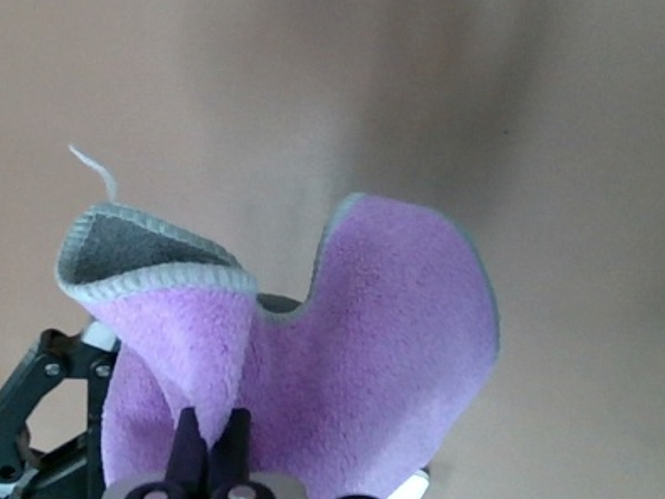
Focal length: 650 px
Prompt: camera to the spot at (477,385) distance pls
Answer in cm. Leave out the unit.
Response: 19.5

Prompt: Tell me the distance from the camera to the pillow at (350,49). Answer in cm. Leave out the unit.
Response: Not visible

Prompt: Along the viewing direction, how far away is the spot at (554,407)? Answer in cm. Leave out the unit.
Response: 54.7

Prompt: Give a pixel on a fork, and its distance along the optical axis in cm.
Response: Can't see any fork

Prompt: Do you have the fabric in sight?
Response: Yes

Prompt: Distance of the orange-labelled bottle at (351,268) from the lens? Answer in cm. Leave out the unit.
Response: Not in frame

